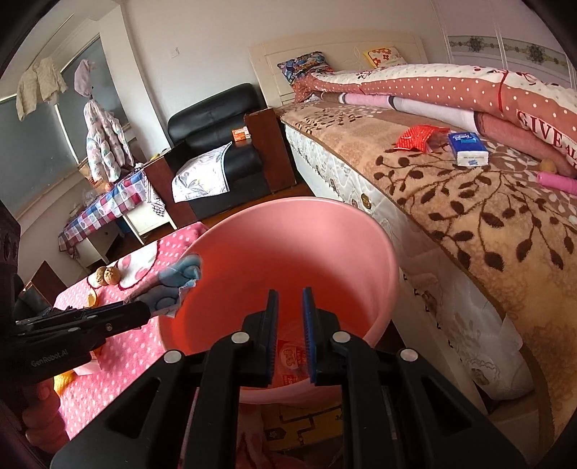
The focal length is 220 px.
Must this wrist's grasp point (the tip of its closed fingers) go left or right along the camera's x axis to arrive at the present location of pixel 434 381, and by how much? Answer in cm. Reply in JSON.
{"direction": "right", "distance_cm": 4.7}

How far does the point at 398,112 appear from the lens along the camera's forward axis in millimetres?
512

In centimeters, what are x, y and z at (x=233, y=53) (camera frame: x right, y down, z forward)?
(-47.5, -157.1, 135.8)

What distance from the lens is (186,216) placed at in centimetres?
142.3

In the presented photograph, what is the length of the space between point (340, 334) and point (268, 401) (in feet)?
0.23

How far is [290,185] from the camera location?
1425 mm

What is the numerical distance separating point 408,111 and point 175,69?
6.335 feet

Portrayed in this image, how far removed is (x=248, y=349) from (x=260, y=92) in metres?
1.97

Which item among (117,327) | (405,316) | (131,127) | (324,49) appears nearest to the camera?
(117,327)

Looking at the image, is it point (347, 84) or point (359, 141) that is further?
point (347, 84)

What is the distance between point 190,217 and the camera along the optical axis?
1.43 meters

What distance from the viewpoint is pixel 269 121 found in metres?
1.16

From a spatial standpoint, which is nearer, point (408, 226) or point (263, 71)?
point (408, 226)

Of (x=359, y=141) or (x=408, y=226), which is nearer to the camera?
(x=408, y=226)

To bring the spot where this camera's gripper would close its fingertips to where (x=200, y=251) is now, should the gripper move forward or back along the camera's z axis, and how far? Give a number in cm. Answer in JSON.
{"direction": "forward", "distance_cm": 12.1}

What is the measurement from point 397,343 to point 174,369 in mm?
541

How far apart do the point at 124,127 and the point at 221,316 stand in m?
2.16

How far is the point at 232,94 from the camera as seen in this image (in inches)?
58.06

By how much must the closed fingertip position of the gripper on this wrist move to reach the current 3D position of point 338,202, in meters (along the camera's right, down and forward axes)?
(0.051, -0.074, 0.100)

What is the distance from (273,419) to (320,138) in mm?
671

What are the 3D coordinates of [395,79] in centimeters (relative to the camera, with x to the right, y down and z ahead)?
(29.7, -44.4, 45.1)

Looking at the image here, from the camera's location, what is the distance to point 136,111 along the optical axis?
1389mm

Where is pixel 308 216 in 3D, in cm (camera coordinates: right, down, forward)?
(2.3, -2.5, 26.0)

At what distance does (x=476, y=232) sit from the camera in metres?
0.17

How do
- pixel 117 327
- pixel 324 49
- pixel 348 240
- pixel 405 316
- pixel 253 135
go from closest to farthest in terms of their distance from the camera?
pixel 117 327
pixel 348 240
pixel 405 316
pixel 253 135
pixel 324 49

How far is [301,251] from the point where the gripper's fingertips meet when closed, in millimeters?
162

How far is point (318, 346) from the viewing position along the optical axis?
7.5cm
